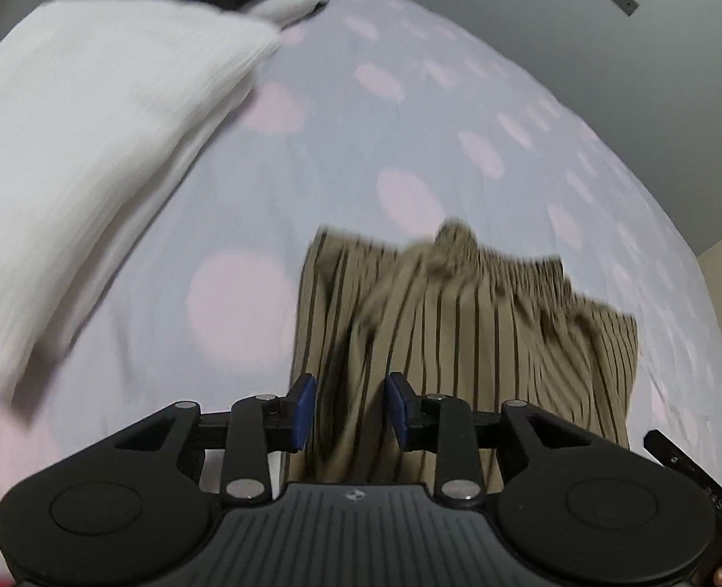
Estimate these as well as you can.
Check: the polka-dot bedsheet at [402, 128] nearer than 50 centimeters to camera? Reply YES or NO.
YES
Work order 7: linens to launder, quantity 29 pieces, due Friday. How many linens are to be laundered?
The work order lists 29 pieces to launder.
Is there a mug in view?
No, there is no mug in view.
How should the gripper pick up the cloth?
Pinch a raised fold gently.
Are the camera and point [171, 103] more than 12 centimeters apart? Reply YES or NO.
YES
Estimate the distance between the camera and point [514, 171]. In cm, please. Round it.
43 centimeters
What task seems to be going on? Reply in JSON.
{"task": "picking up or folding a cloth on a bed"}
